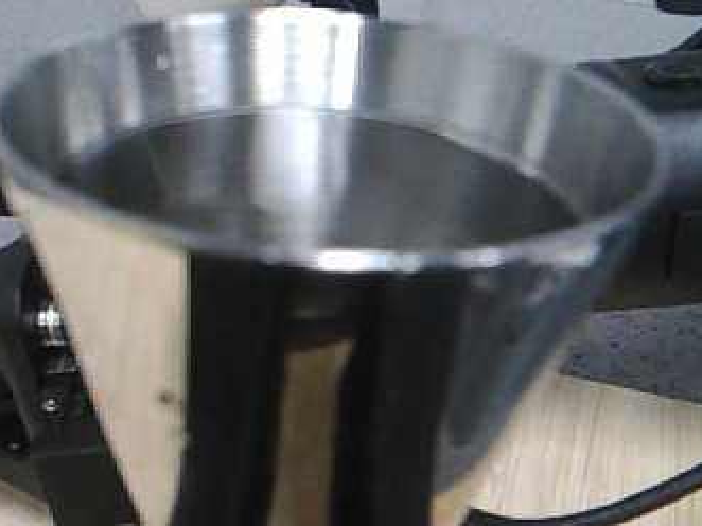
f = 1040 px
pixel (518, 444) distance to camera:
25.5cm.
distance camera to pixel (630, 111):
9.2cm.
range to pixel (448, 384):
6.8cm.
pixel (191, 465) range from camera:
7.2cm.
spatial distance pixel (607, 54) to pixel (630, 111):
51.5cm.
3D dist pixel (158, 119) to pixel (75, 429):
11.2cm.
